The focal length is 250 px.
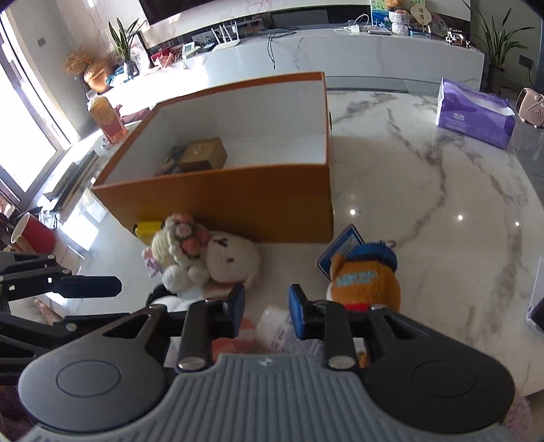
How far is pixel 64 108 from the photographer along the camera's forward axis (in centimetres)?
179.0

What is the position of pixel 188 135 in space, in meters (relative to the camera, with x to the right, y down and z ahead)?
(-0.150, -0.176, 0.441)

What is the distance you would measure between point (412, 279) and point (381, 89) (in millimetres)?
1411

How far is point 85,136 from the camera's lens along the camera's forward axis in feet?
6.70

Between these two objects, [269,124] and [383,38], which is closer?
[269,124]

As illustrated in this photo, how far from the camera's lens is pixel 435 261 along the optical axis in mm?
238

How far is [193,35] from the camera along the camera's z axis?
4.998ft

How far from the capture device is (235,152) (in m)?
0.42

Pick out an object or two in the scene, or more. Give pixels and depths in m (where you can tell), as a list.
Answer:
- white packet [282, 328]: 0.215 m
- red carton [107, 119]: 0.560 m
- purple tissue pack [474, 119]
- red cup [32, 233]
- orange plush [366, 278]: 0.199 m

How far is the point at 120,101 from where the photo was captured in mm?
1853

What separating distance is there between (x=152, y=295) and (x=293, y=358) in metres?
0.23

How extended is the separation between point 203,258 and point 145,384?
0.688 ft

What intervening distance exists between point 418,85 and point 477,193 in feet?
4.67

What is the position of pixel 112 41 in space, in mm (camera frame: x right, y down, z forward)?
(-1440, -1734, 1529)

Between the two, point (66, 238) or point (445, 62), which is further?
point (445, 62)

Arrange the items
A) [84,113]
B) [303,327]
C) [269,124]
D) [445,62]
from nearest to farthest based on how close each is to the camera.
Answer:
1. [303,327]
2. [269,124]
3. [445,62]
4. [84,113]

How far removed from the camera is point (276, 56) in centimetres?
139.5

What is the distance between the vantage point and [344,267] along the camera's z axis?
0.22 m
